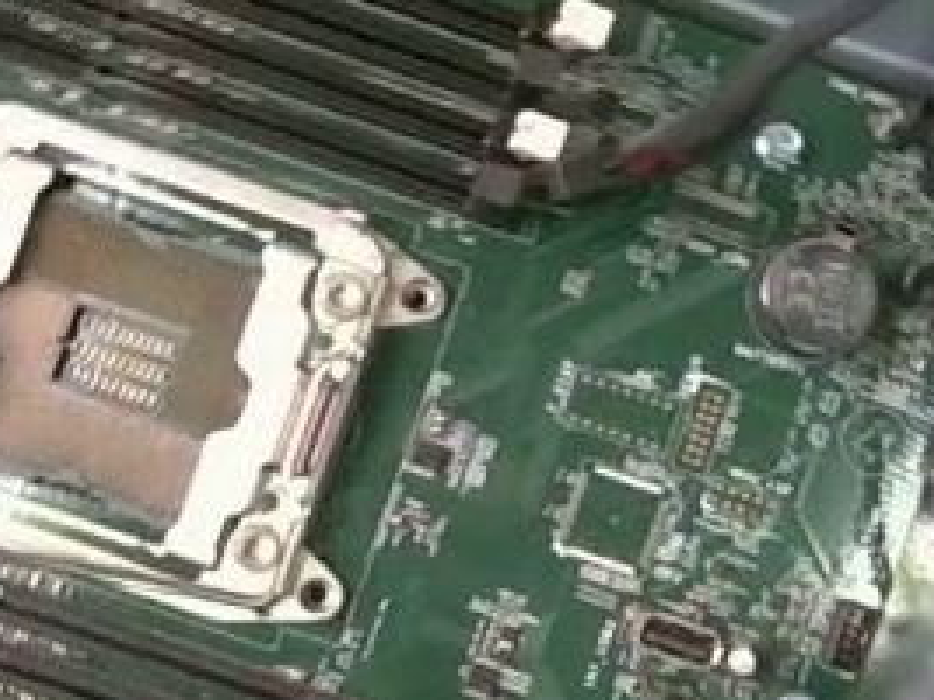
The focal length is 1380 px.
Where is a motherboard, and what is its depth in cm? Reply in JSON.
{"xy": [15, 484], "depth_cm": 24.8}
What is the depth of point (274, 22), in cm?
24.5
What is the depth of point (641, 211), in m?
0.25
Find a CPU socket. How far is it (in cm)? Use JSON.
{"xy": [117, 341], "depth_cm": 24.8}
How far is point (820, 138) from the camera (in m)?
0.25
